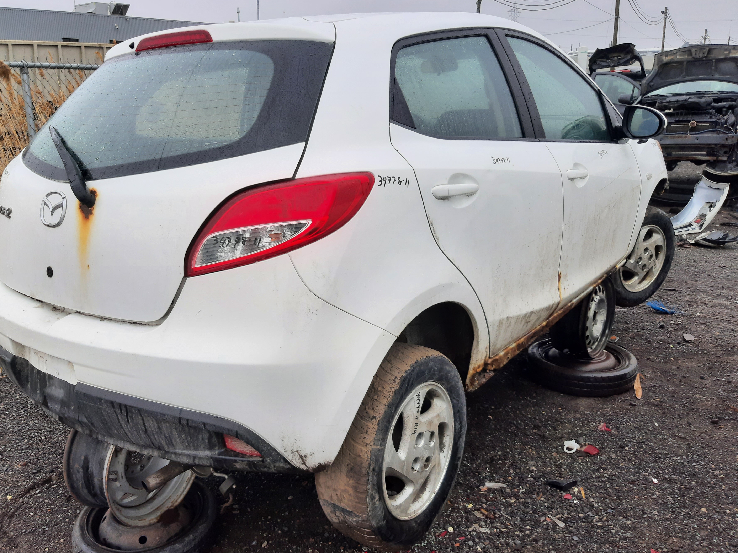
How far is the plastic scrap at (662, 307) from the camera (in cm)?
419.3
